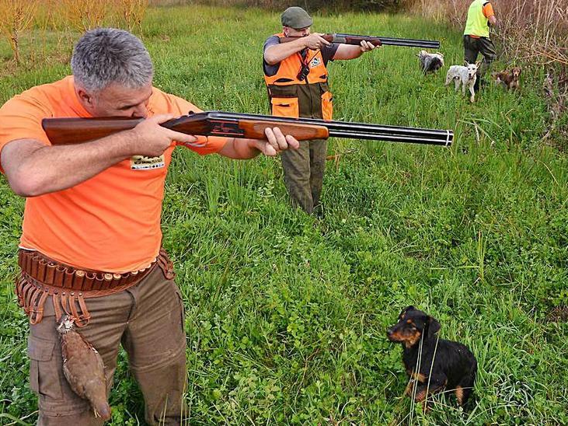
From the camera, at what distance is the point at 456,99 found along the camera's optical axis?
7.89 metres

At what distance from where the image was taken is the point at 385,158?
6.48 m

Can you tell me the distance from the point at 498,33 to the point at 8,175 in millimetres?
10445

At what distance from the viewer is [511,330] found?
12.4 feet

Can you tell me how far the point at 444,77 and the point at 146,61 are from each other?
27.5 feet

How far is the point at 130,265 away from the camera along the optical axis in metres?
2.61

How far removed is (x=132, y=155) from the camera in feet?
7.60

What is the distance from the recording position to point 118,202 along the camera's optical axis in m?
2.52

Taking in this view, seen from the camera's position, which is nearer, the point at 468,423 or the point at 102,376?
the point at 102,376

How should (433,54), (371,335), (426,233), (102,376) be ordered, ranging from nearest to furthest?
(102,376) → (371,335) → (426,233) → (433,54)

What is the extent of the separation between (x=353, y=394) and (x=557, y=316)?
1.66 m

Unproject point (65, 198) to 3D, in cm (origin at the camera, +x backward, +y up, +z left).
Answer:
(-243, 6, 85)

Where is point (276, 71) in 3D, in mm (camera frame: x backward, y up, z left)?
(-5359, 1274, 62)

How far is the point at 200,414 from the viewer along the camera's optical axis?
10.8 ft

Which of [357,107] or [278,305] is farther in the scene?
[357,107]

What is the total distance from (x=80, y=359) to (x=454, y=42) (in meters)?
12.3

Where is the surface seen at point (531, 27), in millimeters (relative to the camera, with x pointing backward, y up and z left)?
(-9107, 2984, -3982)

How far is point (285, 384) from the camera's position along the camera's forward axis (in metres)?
3.50

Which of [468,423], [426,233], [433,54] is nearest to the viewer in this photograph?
[468,423]

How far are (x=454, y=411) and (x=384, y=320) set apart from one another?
0.87 m

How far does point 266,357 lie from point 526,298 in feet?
6.35

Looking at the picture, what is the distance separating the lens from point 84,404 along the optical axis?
253cm

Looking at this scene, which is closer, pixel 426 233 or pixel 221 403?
pixel 221 403
